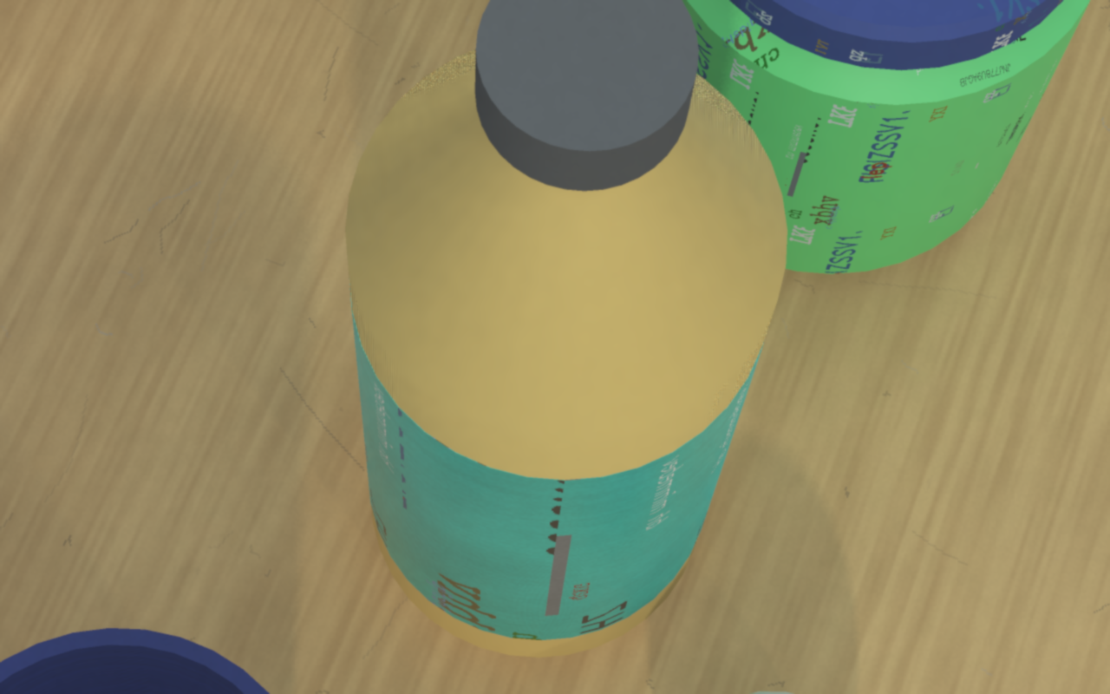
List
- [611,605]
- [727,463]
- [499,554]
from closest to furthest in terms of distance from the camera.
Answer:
[499,554] < [611,605] < [727,463]

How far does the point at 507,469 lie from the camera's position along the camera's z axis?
0.40 meters

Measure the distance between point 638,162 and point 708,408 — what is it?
0.215ft

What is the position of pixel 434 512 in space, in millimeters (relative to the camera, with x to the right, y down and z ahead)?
(-21, 29, 443)

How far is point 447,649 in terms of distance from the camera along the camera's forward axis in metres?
0.52

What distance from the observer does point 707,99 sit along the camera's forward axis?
0.39 m

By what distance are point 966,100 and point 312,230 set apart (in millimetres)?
153

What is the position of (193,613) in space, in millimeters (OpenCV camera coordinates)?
(-74, 55, 517)

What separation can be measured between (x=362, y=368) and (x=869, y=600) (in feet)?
0.49

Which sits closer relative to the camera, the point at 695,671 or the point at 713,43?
the point at 713,43

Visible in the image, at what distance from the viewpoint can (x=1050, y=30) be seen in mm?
469

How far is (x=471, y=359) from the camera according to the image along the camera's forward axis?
14.87 inches

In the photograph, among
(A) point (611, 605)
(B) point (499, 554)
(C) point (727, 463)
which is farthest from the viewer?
(C) point (727, 463)

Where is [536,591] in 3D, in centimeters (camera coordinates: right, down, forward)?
(-0.3, 4.5, 46.8)

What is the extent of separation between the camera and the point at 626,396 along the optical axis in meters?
0.38

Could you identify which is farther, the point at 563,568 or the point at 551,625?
the point at 551,625

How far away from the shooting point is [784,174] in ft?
1.64

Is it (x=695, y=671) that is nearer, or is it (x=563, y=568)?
(x=563, y=568)

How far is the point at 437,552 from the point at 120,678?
6.2 cm

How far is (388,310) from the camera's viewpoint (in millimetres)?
385

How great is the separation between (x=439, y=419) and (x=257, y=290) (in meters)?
0.16

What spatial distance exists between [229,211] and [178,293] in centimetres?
2.2

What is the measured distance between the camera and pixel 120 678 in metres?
0.45
